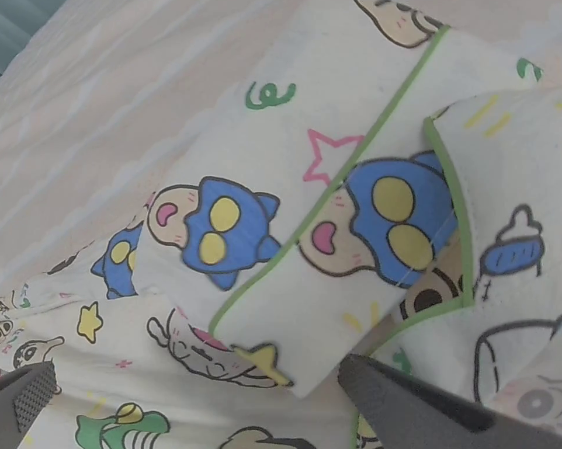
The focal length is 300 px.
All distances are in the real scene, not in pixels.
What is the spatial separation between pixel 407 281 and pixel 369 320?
16 mm

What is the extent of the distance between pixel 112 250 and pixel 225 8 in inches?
8.12

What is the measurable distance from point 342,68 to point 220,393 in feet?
0.414

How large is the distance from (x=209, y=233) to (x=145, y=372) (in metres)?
0.070

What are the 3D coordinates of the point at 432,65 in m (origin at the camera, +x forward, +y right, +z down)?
(0.095, 0.054, -0.052)

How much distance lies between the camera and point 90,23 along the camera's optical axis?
1.163 feet

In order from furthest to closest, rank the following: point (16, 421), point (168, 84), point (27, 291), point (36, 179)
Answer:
point (36, 179) > point (168, 84) > point (27, 291) > point (16, 421)

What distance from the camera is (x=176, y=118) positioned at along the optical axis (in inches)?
6.89

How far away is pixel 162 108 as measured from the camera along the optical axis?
0.607 feet

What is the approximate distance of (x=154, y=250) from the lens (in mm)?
117

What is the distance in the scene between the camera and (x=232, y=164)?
0.368 feet

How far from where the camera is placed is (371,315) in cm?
9.3

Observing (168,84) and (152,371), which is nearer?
(152,371)

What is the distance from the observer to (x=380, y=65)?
0.099 meters

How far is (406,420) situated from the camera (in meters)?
0.066

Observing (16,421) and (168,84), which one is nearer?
(16,421)

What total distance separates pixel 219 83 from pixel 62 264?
0.148 metres

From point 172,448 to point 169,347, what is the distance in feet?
0.138

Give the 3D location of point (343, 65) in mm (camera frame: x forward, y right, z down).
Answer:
(103, 25, -56)

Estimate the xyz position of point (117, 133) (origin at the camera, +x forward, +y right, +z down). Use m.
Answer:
(0.196, -0.119, -0.069)

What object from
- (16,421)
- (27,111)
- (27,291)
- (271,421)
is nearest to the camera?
(16,421)

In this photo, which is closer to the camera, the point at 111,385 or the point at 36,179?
the point at 111,385

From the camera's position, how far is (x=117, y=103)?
0.696 feet
